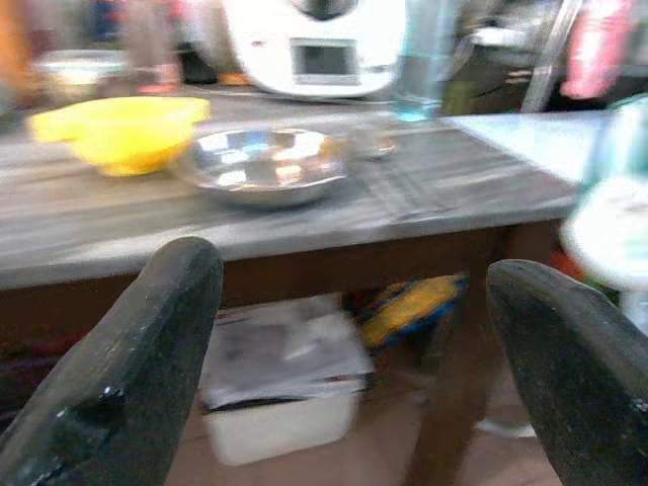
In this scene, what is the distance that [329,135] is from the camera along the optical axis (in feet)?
1.857

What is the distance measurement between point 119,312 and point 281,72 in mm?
672

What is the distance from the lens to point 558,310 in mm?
75

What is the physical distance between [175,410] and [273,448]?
92.9 centimetres

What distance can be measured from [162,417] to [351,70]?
2.321ft

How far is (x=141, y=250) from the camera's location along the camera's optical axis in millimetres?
300

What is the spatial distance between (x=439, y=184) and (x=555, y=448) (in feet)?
1.248

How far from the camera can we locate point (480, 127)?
0.668 meters

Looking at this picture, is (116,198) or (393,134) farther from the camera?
(393,134)

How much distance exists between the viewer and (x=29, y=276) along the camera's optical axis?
275 millimetres

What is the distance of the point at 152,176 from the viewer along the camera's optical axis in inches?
15.97

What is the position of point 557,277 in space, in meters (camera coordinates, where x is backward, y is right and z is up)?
(-0.084, 0.047, -0.007)

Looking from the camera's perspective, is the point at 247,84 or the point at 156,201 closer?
the point at 156,201

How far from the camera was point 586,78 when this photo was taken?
671 mm

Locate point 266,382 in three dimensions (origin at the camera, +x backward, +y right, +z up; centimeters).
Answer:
(-78.3, -11.5, -26.5)

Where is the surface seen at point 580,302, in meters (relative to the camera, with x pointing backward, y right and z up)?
(-0.074, 0.046, -0.011)

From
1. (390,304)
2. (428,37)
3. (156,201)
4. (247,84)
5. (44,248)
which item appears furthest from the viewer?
(390,304)

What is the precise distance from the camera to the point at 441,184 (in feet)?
1.430

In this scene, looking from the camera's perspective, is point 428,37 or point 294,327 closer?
point 428,37

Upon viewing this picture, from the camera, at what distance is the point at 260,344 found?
0.854 metres

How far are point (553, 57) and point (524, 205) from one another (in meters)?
0.484

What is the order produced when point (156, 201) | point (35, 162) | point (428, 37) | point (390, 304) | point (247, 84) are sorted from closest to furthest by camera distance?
point (156, 201) < point (35, 162) < point (428, 37) < point (247, 84) < point (390, 304)

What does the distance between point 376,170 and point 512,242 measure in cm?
15.9
